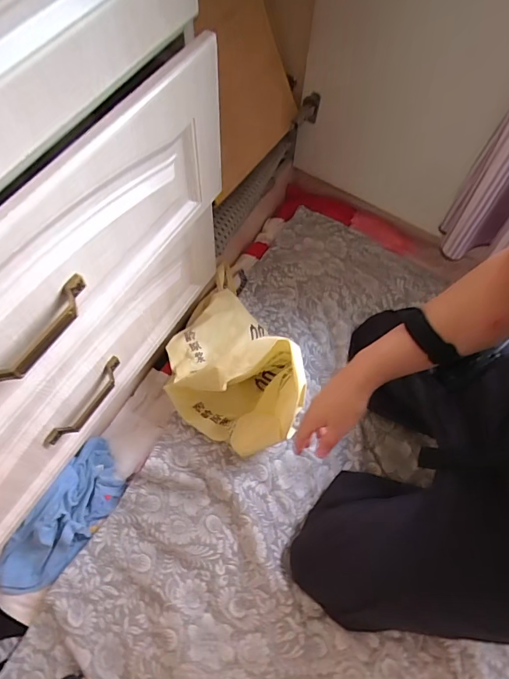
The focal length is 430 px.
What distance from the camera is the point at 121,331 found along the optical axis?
0.639 metres

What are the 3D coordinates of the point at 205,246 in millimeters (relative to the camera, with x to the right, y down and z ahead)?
(-100, -182, 863)

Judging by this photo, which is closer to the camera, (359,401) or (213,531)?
(359,401)

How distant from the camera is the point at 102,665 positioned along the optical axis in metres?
0.591

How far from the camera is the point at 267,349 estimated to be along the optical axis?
2.106ft

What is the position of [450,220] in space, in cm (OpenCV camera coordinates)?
(37.0, -22.2, 84.5)

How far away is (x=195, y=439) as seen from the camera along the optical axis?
0.757m

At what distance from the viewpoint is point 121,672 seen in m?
0.597

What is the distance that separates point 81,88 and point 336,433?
17.79 inches

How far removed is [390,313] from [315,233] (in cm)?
28.5

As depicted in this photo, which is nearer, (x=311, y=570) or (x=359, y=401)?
(x=359, y=401)

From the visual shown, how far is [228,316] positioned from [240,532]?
1.309 ft

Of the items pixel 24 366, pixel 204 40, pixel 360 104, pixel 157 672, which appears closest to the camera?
pixel 24 366

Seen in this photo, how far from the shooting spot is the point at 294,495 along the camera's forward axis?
2.442 ft

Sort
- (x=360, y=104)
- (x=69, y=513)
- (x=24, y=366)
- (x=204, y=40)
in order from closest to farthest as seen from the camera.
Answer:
(x=24, y=366) → (x=204, y=40) → (x=69, y=513) → (x=360, y=104)

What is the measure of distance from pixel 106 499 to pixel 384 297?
70.0 cm

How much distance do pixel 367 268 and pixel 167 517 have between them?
691mm

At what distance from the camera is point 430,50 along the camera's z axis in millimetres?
811

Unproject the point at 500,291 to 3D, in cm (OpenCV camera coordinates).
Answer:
(23.8, -4.5, 42.9)

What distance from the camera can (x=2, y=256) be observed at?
1.212 feet

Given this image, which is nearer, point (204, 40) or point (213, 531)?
point (204, 40)

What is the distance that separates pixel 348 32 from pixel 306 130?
0.824 feet

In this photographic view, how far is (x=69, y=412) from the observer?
60.1 centimetres
